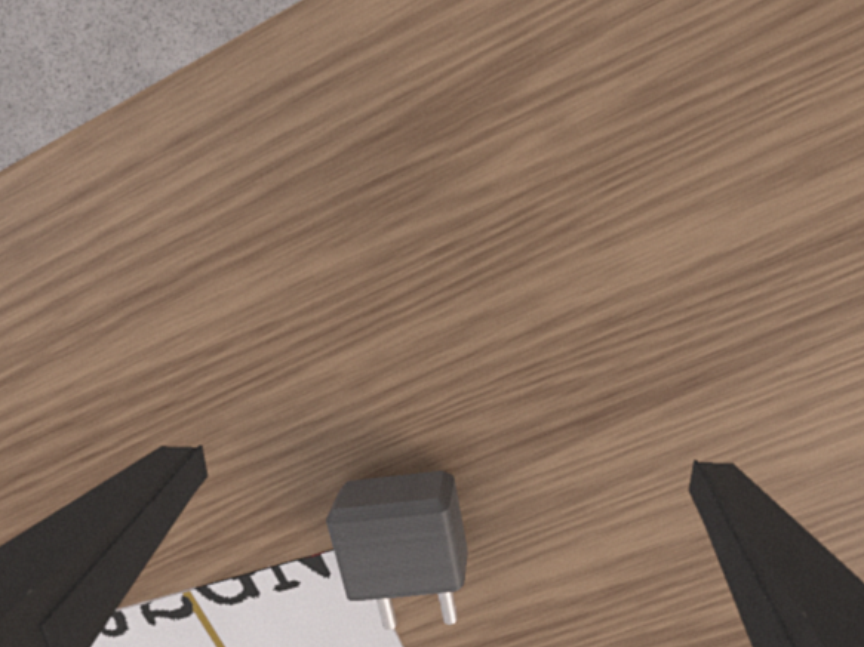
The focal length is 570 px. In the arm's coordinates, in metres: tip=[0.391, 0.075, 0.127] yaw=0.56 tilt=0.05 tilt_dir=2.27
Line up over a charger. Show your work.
Charger: pixel (400, 541)
Going straight down, the gripper lands at: (463, 387)
Error right in the picture ~ -0.015 m
Error up in the picture ~ -0.038 m
Picture right, in the arm's axes = (cos(yaw), sin(yaw)) = (cos(0.56), sin(0.56)) = (0.847, 0.531)
Picture up, in the arm's axes = (-sin(yaw), cos(yaw)) = (-0.531, 0.847)
Move = error right * picture right + error up * picture up = -0.015 * (0.847, 0.531) + (-0.038) * (-0.531, 0.847) = (0.007, -0.040) m
Target = tip + move = (0.391, 0.075) + (0.007, -0.040) = (0.398, 0.035) m
Distance to move = sqrt(0.007**2 + (-0.040)**2) = 0.041 m
Lined up already (within 0.02 m)? 0.041 >= 0.02, so no
